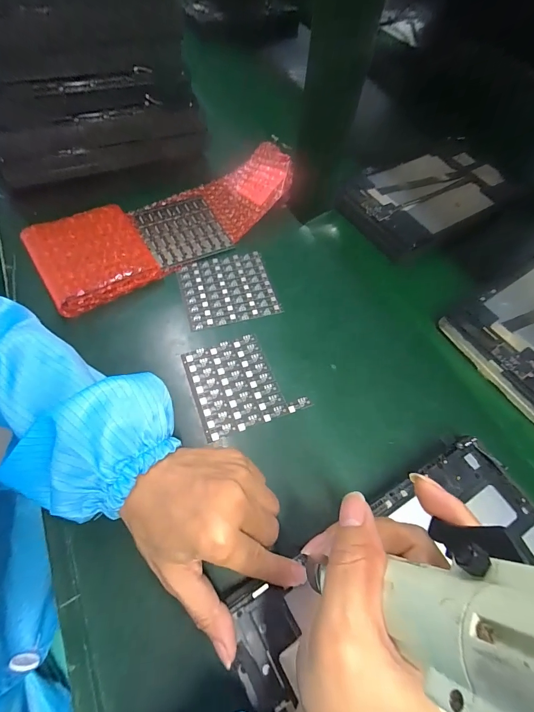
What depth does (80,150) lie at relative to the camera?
1.231ft

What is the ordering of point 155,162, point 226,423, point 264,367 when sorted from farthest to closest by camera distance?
point 155,162 > point 264,367 > point 226,423

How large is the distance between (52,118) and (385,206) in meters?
0.39

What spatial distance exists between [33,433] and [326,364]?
0.25 meters

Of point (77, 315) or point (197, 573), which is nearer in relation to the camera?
point (197, 573)

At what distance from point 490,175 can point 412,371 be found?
361mm

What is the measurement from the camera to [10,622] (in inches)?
10.86

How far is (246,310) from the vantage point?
0.37 meters

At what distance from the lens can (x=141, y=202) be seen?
44.0cm

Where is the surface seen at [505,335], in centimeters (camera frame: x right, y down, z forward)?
(24.9, -2.1, 34.9)

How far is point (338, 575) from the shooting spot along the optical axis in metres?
0.13

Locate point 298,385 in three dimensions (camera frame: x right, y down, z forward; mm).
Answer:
(31, 29, 331)

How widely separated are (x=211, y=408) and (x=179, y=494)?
109 millimetres

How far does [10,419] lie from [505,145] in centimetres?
112.7

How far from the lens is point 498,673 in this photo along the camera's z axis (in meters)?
0.08

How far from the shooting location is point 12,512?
361mm

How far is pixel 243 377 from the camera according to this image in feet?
1.08

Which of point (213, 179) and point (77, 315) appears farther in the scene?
point (213, 179)

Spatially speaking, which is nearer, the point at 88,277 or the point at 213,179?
the point at 88,277

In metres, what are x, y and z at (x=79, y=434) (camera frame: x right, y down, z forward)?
(-0.120, 0.050, 0.215)

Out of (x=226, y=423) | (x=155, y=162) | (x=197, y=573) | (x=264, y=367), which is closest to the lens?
(x=197, y=573)

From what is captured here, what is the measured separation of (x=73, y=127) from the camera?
35.7 cm

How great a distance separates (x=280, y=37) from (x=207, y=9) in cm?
16.8
